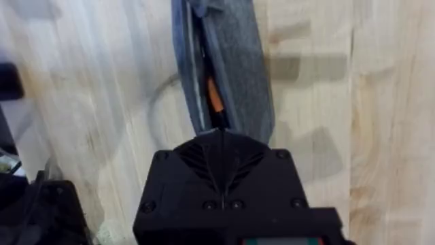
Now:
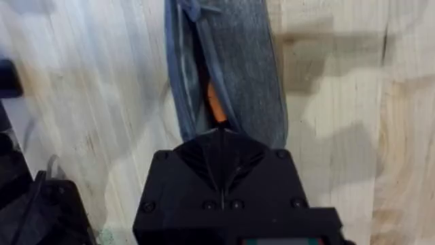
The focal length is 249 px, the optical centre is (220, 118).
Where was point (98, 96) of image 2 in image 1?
[100, 95]
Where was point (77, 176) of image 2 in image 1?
[75, 176]
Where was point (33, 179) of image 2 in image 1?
[30, 180]
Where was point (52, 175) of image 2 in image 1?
[49, 177]
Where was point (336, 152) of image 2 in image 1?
[317, 137]
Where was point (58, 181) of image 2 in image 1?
[56, 181]
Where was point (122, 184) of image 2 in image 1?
[121, 181]
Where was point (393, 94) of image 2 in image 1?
[360, 85]
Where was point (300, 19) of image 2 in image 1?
[282, 24]
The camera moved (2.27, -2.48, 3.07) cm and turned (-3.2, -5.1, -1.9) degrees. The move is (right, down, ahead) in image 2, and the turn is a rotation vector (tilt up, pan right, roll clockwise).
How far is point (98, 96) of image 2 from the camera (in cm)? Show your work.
In image 1: (100, 95)
Lens distortion: small
Without the rotation = (100, 95) rotated by (3.2, 5.1, 1.9) degrees = (127, 79)
Shift in x = 127 - 98 = 29 px
Pixels from centre = 127 - 220 = -93 px
Depth = (focal length * move right - pixels from centre * move ahead) / shift = (249 * 2.27 - (-93) * 3.07) / 29 = (565.23 - (-285.51)) / 29 = 850.74 / 29 = 29.3 cm
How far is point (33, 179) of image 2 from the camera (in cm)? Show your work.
In image 1: (30, 180)
Lens distortion: small
Without the rotation = (30, 180) rotated by (3.2, 5.1, 1.9) degrees = (63, 157)
Shift in x = 63 - 33 = 30 px
Pixels from centre = 63 - 220 = -157 px
Depth = (focal length * move right - pixels from centre * move ahead) / shift = (249 * 2.27 - (-157) * 3.07) / 30 = (565.23 - (-481.99)) / 30 = 1047.22 / 30 = 34.9 cm
